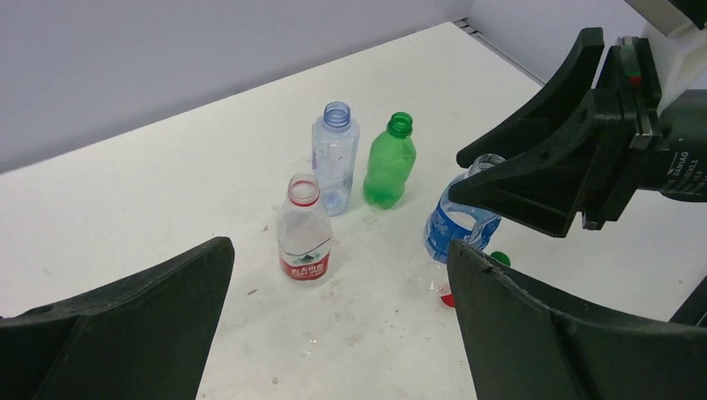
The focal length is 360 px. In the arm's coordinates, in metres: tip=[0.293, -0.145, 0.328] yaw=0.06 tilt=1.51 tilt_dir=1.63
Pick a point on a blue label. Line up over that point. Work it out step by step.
Blue label: at (438, 235)
Spot straight below the gripper: (318, 383)
Error right in the image ≈ 0.090 m
Error up in the image ≈ 0.085 m
Image right, in the arm's axes = (cos(yaw), sin(yaw)) = (cos(0.06), sin(0.06)) = (0.998, 0.060)
Image up, in the arm's axes = (-sin(yaw), cos(yaw)) = (-0.060, 0.998)
Move = error right × image right + error up × image up = 0.090 × (0.998, 0.060) + 0.085 × (-0.060, 0.998) = (0.085, 0.090) m
Target = tip + move = (0.293, -0.145) + (0.085, 0.090) = (0.378, -0.055) m
Length of the move = √(0.085² + 0.090²) = 0.124 m
Lined up before the move (within 0.02 m)? 0.124 ≥ 0.02, so no
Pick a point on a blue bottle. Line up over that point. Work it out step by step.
Blue bottle: at (334, 128)
Spot straight below the gripper: (318, 383)
Error right in the image ≈ -0.002 m
Error up in the image ≈ 0.231 m
Image right, in the arm's axes = (cos(yaw), sin(yaw)) = (cos(0.06), sin(0.06)) = (0.998, 0.060)
Image up, in the arm's axes = (-sin(yaw), cos(yaw)) = (-0.060, 0.998)
Move = error right × image right + error up × image up = -0.002 × (0.998, 0.060) + 0.231 × (-0.060, 0.998) = (-0.016, 0.230) m
Target = tip + move = (0.293, -0.145) + (-0.016, 0.230) = (0.277, 0.085) m
Length of the move = √((-0.016)² + 0.230²) = 0.231 m
Lined up before the move (within 0.02 m)? 0.231 ≥ 0.02, so no
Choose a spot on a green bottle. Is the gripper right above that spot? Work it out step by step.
Green bottle: at (391, 158)
Spot straight below the gripper: (318, 383)
Error right in the image ≈ 0.073 m
Error up in the image ≈ 0.243 m
Image right, in the arm's axes = (cos(yaw), sin(yaw)) = (cos(0.06), sin(0.06)) = (0.998, 0.060)
Image up, in the arm's axes = (-sin(yaw), cos(yaw)) = (-0.060, 0.998)
Move = error right × image right + error up × image up = 0.073 × (0.998, 0.060) + 0.243 × (-0.060, 0.998) = (0.058, 0.247) m
Target = tip + move = (0.293, -0.145) + (0.058, 0.247) = (0.351, 0.102) m
Length of the move = √(0.058² + 0.247²) = 0.254 m
Lined up (within 0.02 m)? 0.254 ≥ 0.02, so no
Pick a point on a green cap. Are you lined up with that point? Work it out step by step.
Green cap: at (401, 120)
Spot straight below the gripper: (318, 383)
Error right in the image ≈ 0.077 m
Error up in the image ≈ 0.263 m
Image right, in the arm's axes = (cos(yaw), sin(yaw)) = (cos(0.06), sin(0.06)) = (0.998, 0.060)
Image up, in the arm's axes = (-sin(yaw), cos(yaw)) = (-0.060, 0.998)
Move = error right × image right + error up × image up = 0.077 × (0.998, 0.060) + 0.263 × (-0.060, 0.998) = (0.061, 0.267) m
Target = tip + move = (0.293, -0.145) + (0.061, 0.267) = (0.354, 0.122) m
Length of the move = √(0.061² + 0.267²) = 0.274 m
Lined up (within 0.02 m)? 0.274 ≥ 0.02, so no
